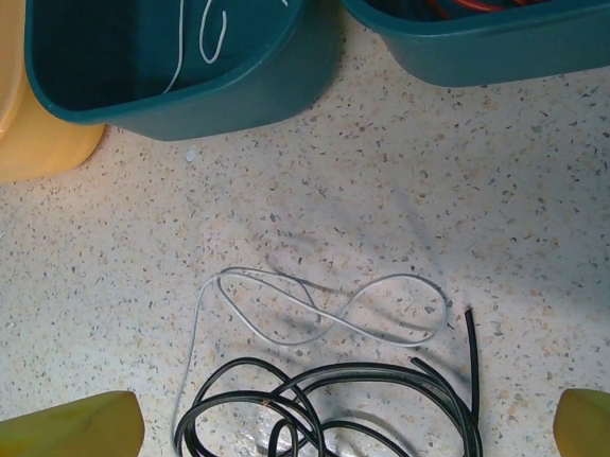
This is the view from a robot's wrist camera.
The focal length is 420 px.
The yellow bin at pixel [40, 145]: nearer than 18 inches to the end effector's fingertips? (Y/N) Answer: Y
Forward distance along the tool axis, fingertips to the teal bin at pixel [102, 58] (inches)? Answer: 8.0 inches
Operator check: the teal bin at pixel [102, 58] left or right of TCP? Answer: Left
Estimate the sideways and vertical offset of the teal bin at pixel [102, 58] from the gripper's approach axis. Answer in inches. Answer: Left: 5.7 inches, then up: 2.8 inches
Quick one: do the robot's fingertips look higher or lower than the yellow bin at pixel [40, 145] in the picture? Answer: Lower
